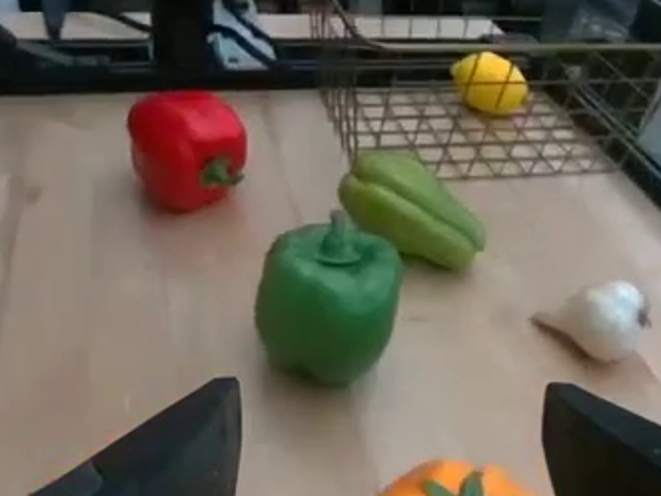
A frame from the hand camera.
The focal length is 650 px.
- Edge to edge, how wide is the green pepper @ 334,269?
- 69 mm.
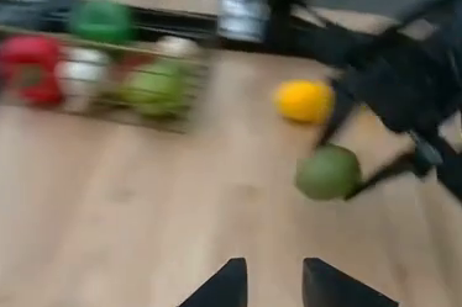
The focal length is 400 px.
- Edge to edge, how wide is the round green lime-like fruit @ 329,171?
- 54 mm.
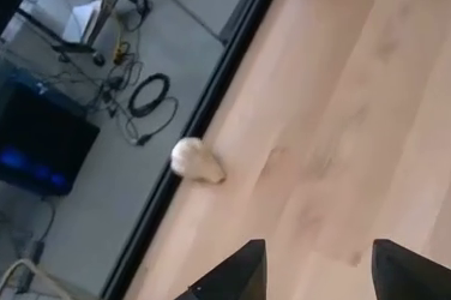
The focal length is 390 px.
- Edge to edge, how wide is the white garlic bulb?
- 53 mm.
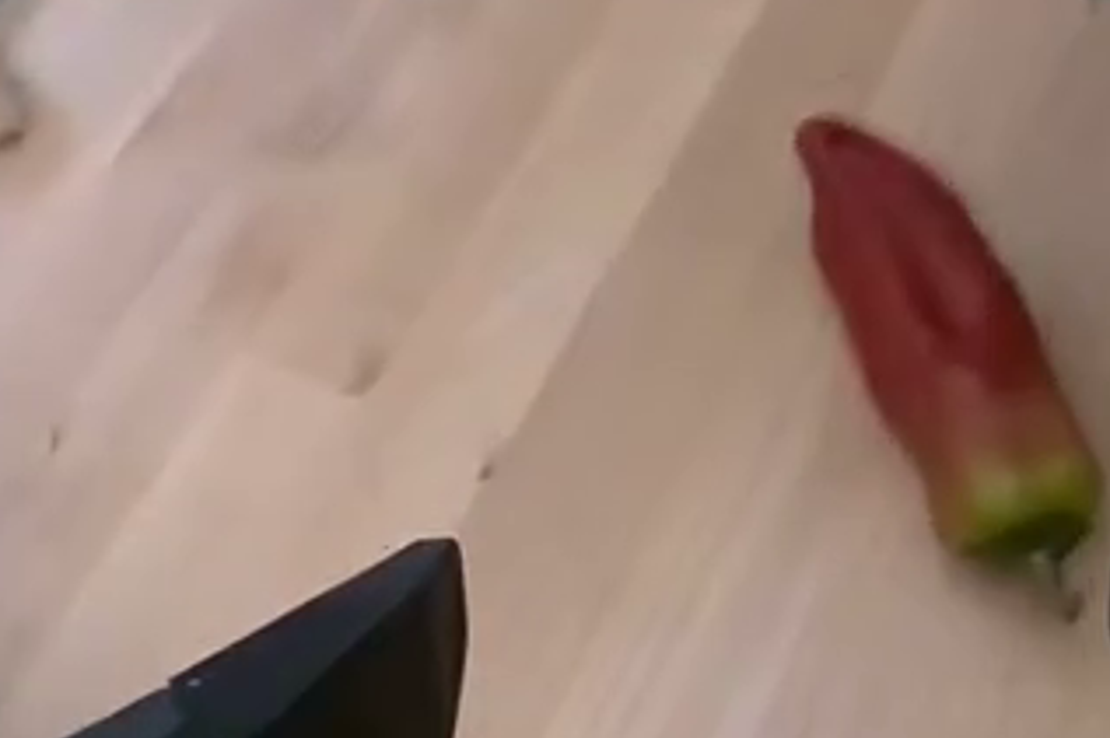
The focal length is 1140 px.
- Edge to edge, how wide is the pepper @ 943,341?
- 40 mm.
